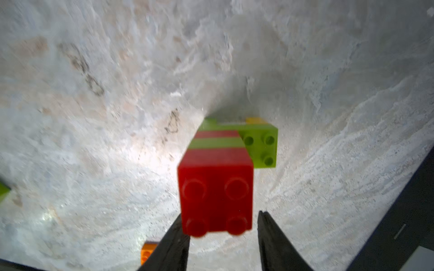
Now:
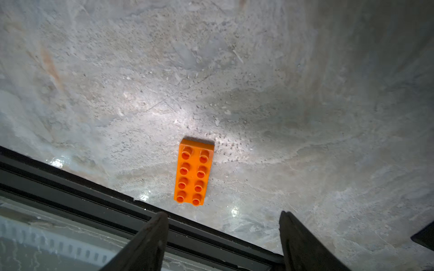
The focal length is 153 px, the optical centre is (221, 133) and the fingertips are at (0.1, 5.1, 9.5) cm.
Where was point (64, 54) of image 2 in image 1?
[63, 204]
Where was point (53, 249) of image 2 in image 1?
out of view
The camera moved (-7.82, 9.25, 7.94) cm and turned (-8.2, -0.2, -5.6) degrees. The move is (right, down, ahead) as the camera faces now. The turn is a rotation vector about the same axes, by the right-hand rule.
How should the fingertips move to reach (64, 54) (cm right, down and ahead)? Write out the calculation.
Same point in image 1: (63, 204)
Lens distortion: small, but non-square pixels can throw off triangulation
Depth by eye ≈ 11.8 cm
Right of the camera ≈ -12.2 cm
Down from the camera ≈ -5.7 cm
Offset = (right, down, depth) - fingertips = (-12.2, -5.7, 11.8) - (0.1, 5.1, 9.5) = (-12.3, -10.8, 2.3) cm
Between the fingers? no
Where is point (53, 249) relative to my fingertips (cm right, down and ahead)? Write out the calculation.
Same point in image 1: out of view, so can't triangulate
Depth by eye ≈ 19.3 cm
Right of the camera ≈ -21.4 cm
Down from the camera ≈ 13.6 cm
Offset = (right, down, depth) - fingertips = (-21.4, 13.6, 19.3) - (0.1, 5.1, 9.5) = (-21.5, 8.5, 9.8) cm
Between the fingers? no
